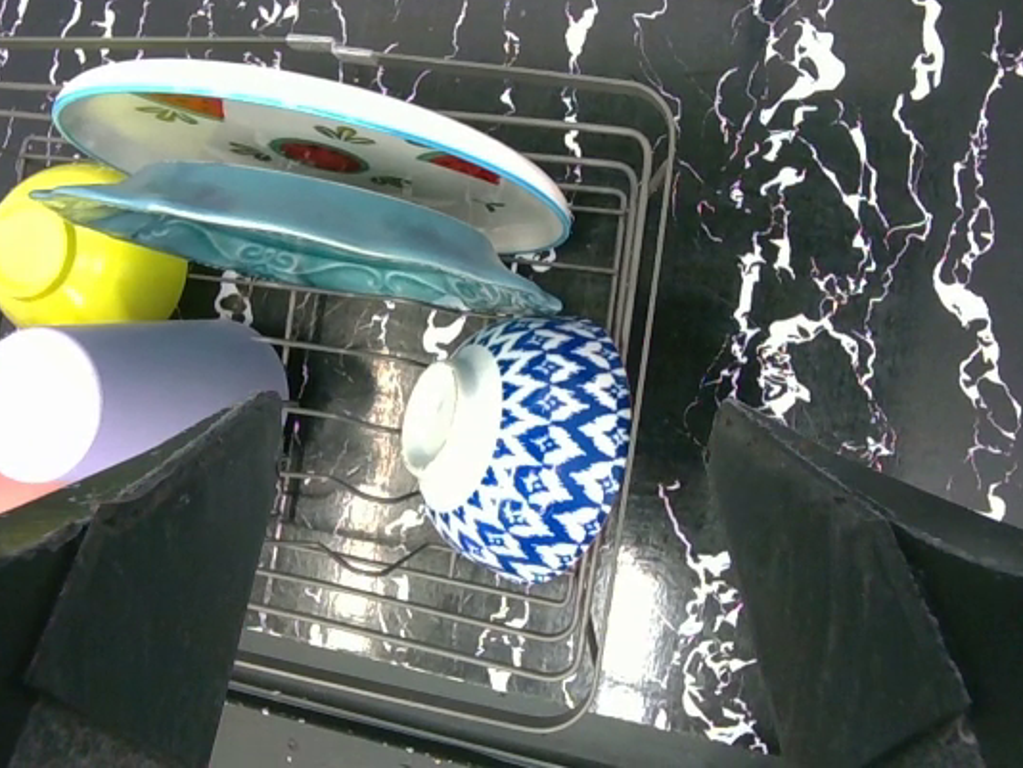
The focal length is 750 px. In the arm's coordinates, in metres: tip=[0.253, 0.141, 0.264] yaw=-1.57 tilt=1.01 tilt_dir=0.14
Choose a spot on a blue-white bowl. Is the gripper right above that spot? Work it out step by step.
Blue-white bowl: at (516, 424)
Spot straight below the gripper: (571, 410)
Error right in the image ≈ -0.020 m
Error up in the image ≈ -0.004 m
Image right, in the arm's axes = (cos(yaw), sin(yaw)) = (cos(-1.57), sin(-1.57)) = (0.001, -1.000)
Image up, in the arm's axes = (-sin(yaw), cos(yaw)) = (1.000, 0.001)
Move = error right · image right + error up · image up = -0.020 · (0.001, -1.000) + (-0.004) · (1.000, 0.001) = (-0.004, 0.020) m
New position = tip + move = (0.253, 0.141) + (-0.004, 0.020) = (0.249, 0.161) m
Distance to move = √((-0.004)² + 0.020²) = 0.02040 m
Lined up (within 0.02 m)? 0.02040 ≥ 0.02, so no
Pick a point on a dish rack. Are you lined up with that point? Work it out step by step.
Dish rack: at (370, 623)
Spot straight below the gripper: (571, 410)
Error right in the image ≈ -0.128 m
Error up in the image ≈ -0.115 m
Image right, in the arm's axes = (cos(yaw), sin(yaw)) = (cos(-1.57), sin(-1.57)) = (0.001, -1.000)
Image up, in the arm's axes = (-sin(yaw), cos(yaw)) = (1.000, 0.001)
Move = error right · image right + error up · image up = -0.128 · (0.001, -1.000) + (-0.115) · (1.000, 0.001) = (-0.115, 0.128) m
New position = tip + move = (0.253, 0.141) + (-0.115, 0.128) = (0.138, 0.269) m
Distance to move = √((-0.115)² + 0.128²) = 0.172 m
Lined up (within 0.02 m)? 0.172 ≥ 0.02, so no
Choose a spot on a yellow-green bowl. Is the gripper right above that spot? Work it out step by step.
Yellow-green bowl: at (52, 271)
Spot straight below the gripper: (571, 410)
Error right in the image ≈ -0.262 m
Error up in the image ≈ 0.072 m
Image right, in the arm's axes = (cos(yaw), sin(yaw)) = (cos(-1.57), sin(-1.57)) = (0.001, -1.000)
Image up, in the arm's axes = (-sin(yaw), cos(yaw)) = (1.000, 0.001)
Move = error right · image right + error up · image up = -0.262 · (0.001, -1.000) + 0.072 · (1.000, 0.001) = (0.072, 0.262) m
New position = tip + move = (0.253, 0.141) + (0.072, 0.262) = (0.325, 0.403) m
Distance to move = √(0.072² + 0.262²) = 0.272 m
Lined up (within 0.02 m)? 0.272 ≥ 0.02, so no
